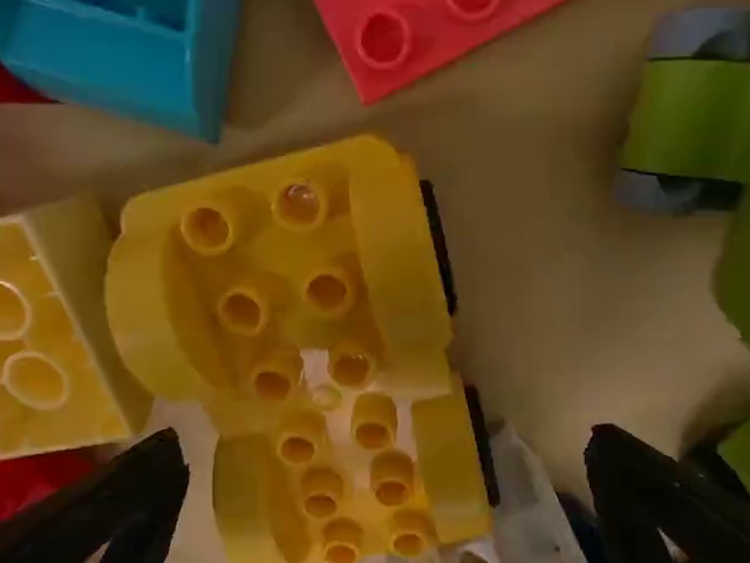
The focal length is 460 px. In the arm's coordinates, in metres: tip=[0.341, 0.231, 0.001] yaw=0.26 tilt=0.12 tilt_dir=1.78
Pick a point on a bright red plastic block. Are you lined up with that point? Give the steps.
Bright red plastic block: pixel (391, 41)
Spot straight below the gripper: (387, 451)
Gap right in the image: about 0.001 m
Gap up in the image: about 0.078 m
Image right, in the arm's axes = (cos(yaw), sin(yaw)) = (cos(0.26), sin(0.26)) = (0.966, 0.257)
Image up, in the arm's axes = (-sin(yaw), cos(yaw)) = (-0.257, 0.966)
Move = gap right * image right + gap up * image up = 0.001 * (0.966, 0.257) + 0.078 * (-0.257, 0.966) = (-0.019, 0.076) m
Target = tip + move = (0.341, 0.231) + (-0.019, 0.076) = (0.322, 0.307) m
Length of the move = sqrt((-0.019)^2 + 0.076^2) = 0.078 m
Lined up (within 0.02 m)? 0.078 >= 0.02, so no
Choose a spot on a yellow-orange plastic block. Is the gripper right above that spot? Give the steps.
Yellow-orange plastic block: pixel (68, 392)
Spot straight below the gripper: (387, 451)
Gap right in the image: about -0.066 m
Gap up in the image: about 0.012 m
Image right, in the arm's axes = (cos(yaw), sin(yaw)) = (cos(0.26), sin(0.26)) = (0.966, 0.257)
Image up, in the arm's axes = (-sin(yaw), cos(yaw)) = (-0.257, 0.966)
Move = gap right * image right + gap up * image up = -0.066 * (0.966, 0.257) + 0.012 * (-0.257, 0.966) = (-0.067, -0.005) m
Target = tip + move = (0.341, 0.231) + (-0.067, -0.005) = (0.274, 0.226) m
Length of the move = sqrt((-0.067)^2 + (-0.005)^2) = 0.067 m
Lined up (within 0.02 m)? 0.067 >= 0.02, so no
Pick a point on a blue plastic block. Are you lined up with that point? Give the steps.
Blue plastic block: pixel (142, 59)
Spot straight below the gripper: (387, 451)
Gap right in the image: about -0.038 m
Gap up in the image: about 0.074 m
Image right, in the arm's axes = (cos(yaw), sin(yaw)) = (cos(0.26), sin(0.26)) = (0.966, 0.257)
Image up, in the arm's axes = (-sin(yaw), cos(yaw)) = (-0.257, 0.966)
Move = gap right * image right + gap up * image up = -0.038 * (0.966, 0.257) + 0.074 * (-0.257, 0.966) = (-0.056, 0.062) m
Target = tip + move = (0.341, 0.231) + (-0.056, 0.062) = (0.285, 0.293) m
Length of the move = sqrt((-0.056)^2 + 0.062^2) = 0.084 m
Lined up (within 0.02 m)? 0.084 >= 0.02, so no
